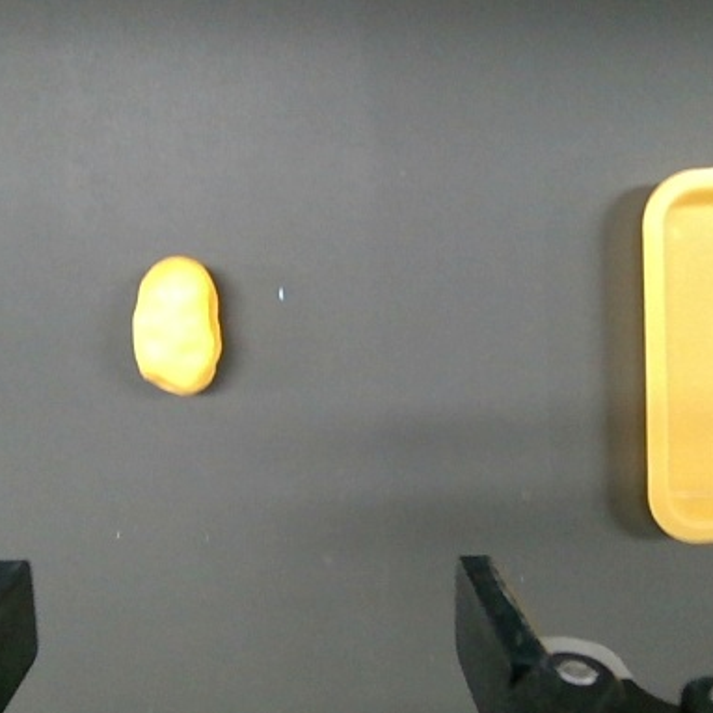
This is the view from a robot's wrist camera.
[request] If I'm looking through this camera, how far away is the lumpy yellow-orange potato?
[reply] The estimated depth of the lumpy yellow-orange potato from the camera is 48.2cm.
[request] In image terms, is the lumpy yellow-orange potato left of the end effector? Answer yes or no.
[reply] yes
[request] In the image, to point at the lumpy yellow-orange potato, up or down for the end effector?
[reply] To line up on the lumpy yellow-orange potato, the camera view shows the gripper should go up.
